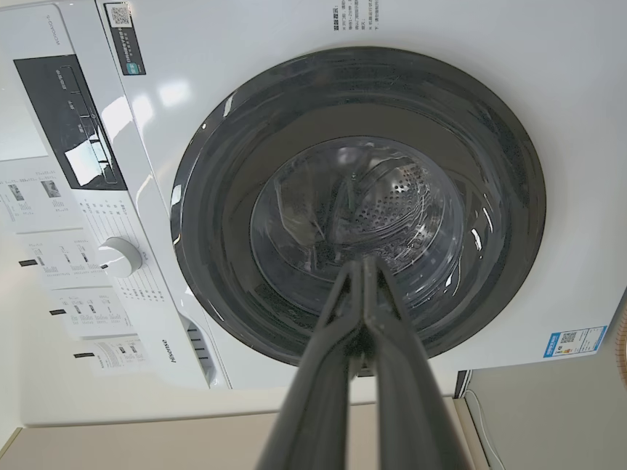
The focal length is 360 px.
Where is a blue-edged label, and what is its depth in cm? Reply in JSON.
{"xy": [575, 341], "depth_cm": 61.9}
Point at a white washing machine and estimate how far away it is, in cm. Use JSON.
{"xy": [437, 126], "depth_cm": 39.5}
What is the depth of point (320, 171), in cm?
47.4
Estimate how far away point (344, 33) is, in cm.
35.8
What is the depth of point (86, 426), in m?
1.125
